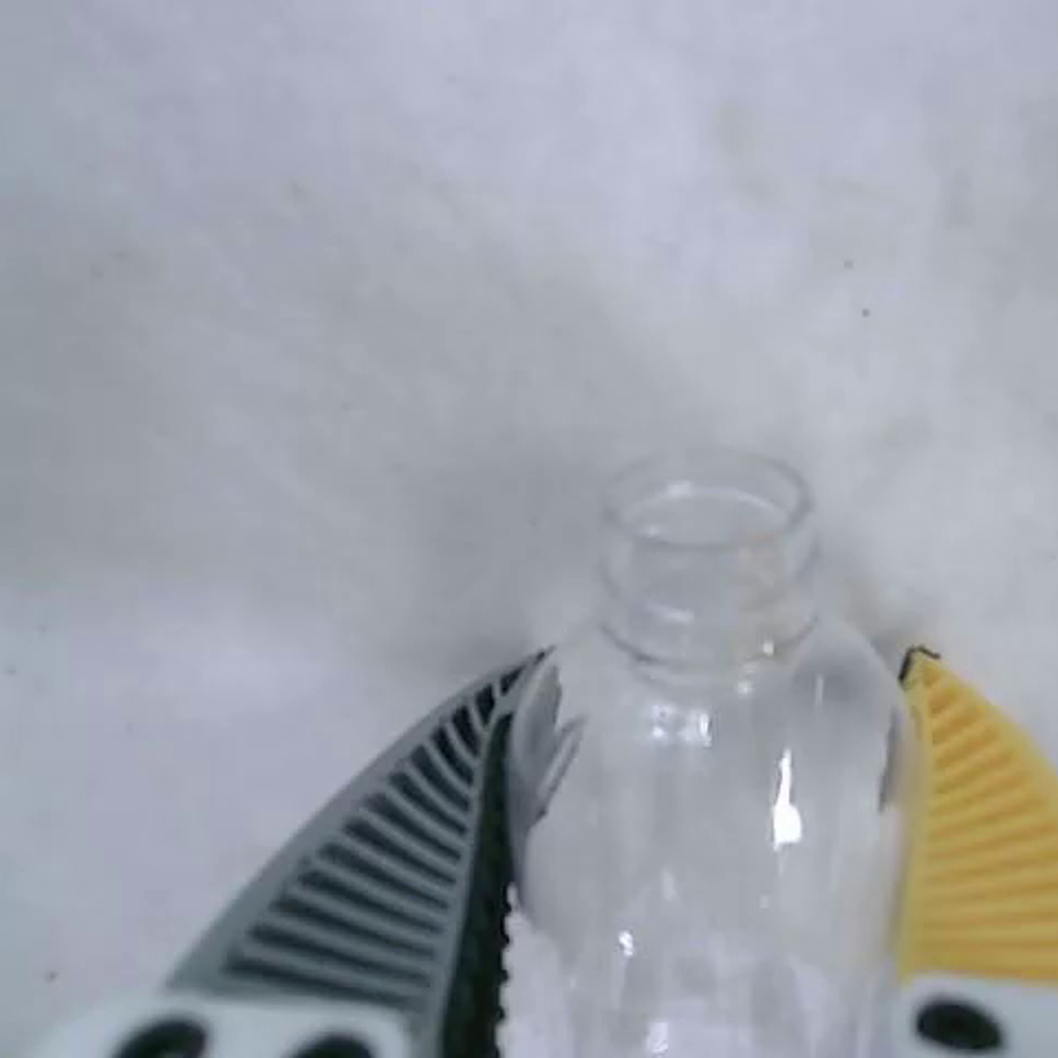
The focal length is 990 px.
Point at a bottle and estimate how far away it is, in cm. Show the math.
Position in the image: (704, 781)
Endpoints: (510, 753), (907, 753)
Apparent size = 907 - 510 = 397 px
Physical size ≈ 4.3 cm
Depth = focal length * physical size / apparent size = 990 * 4.3 / 397 = 10.7 cm
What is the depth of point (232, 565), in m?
0.129
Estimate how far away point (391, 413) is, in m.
0.120
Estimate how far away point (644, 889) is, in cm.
10.2
